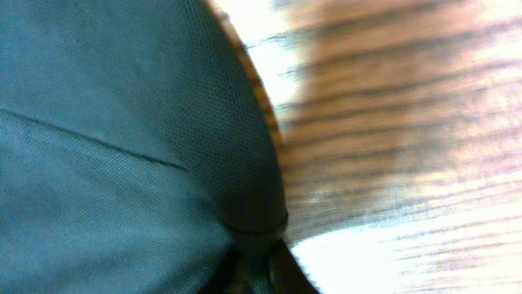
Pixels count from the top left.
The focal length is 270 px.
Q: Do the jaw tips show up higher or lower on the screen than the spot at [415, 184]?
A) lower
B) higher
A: A)
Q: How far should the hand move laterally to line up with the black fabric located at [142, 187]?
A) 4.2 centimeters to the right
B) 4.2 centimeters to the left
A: B)
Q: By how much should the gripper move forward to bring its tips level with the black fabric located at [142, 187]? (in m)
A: 0.009 meters.
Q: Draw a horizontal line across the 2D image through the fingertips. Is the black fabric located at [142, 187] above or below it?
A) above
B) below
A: A)
